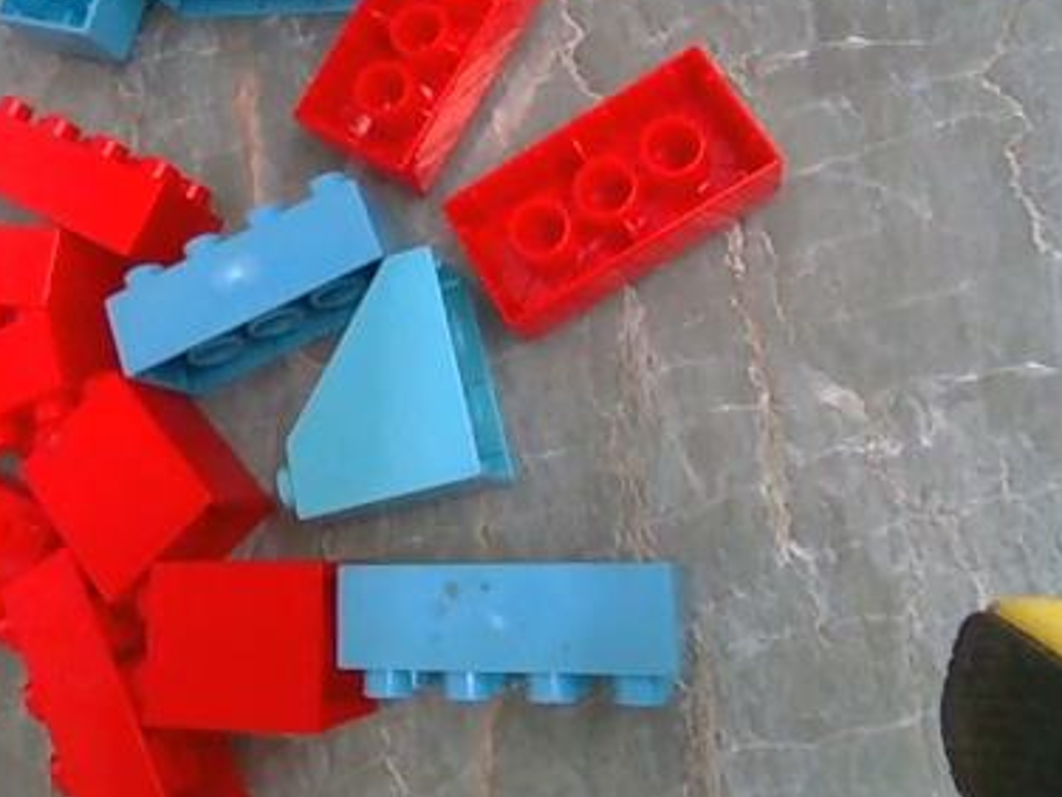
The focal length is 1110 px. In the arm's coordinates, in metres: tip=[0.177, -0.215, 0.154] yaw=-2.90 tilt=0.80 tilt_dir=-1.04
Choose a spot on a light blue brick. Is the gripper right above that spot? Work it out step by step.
Light blue brick: pixel (478, 628)
Going straight down, the gripper lands at: (601, 610)
Offset right in the picture ≈ -0.022 m
Offset up in the picture ≈ -0.003 m
Picture right, in the arm's axes = (cos(yaw), sin(yaw)) = (cos(-2.90), sin(-2.90)) = (-0.971, -0.239)
Picture up, in the arm's axes = (-sin(yaw), cos(yaw)) = (0.239, -0.971)
Move = offset right × picture right + offset up × picture up = -0.022 × (-0.971, -0.239) + (-0.003) × (0.239, -0.971) = (0.021, 0.008) m
New position = tip + move = (0.177, -0.215) + (0.021, 0.008) = (0.198, -0.207) m
Distance to move = √(0.021² + 0.008²) = 0.022 m
Lined up (within 0.02 m)? 0.022 ≥ 0.02, so no
